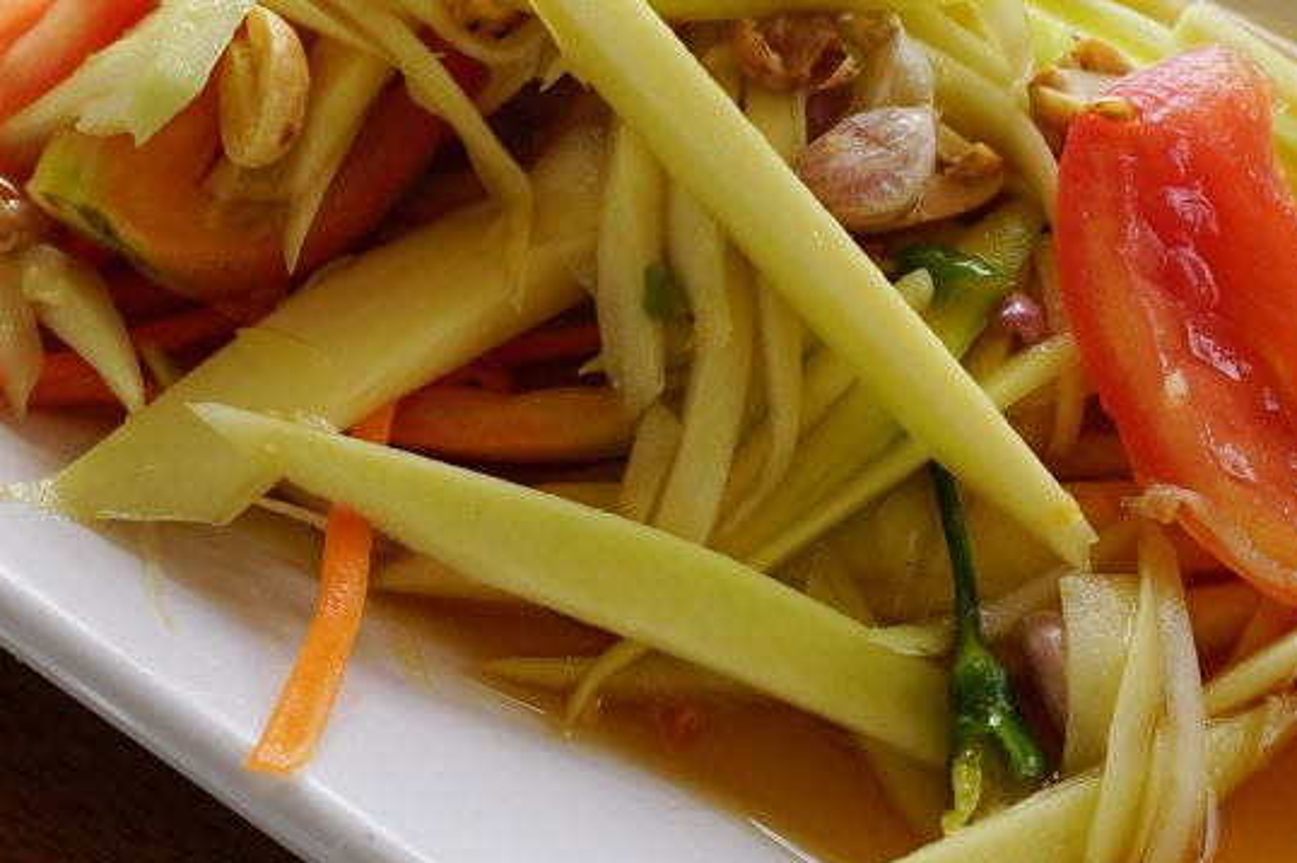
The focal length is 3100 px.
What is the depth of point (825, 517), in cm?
25.9
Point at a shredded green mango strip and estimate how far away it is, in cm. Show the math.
Location: (611, 574)
Edge pixels: (196, 413), (943, 724)
Size in pixels = sqrt((943 - 196)**2 + (724 - 413)**2) = 809 px
Physical size ~ 6.5 cm
Distance from the camera = focal length * physical size / size in pixels = 3100 * 6.5 / 809 = 24.9 cm
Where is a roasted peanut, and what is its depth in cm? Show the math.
Location: (261, 92)
Edge pixels: (254, 167), (271, 10)
Size in pixels = sqrt((271 - 254)**2 + (167 - 10)**2) = 158 px
Physical size ~ 1.3 cm
Distance from the camera = focal length * physical size / size in pixels = 3100 * 1.3 / 158 = 25.5 cm
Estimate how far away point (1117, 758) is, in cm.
23.6
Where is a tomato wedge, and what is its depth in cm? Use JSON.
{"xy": [1235, 338], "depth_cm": 25.6}
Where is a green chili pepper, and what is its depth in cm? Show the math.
Location: (977, 683)
Edge pixels: (938, 466), (972, 818)
Size in pixels = sqrt((972 - 938)**2 + (818 - 466)**2) = 354 px
Physical size ~ 2.8 cm
Distance from the camera = focal length * physical size / size in pixels = 3100 * 2.8 / 354 = 24.5 cm
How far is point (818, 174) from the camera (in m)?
0.259
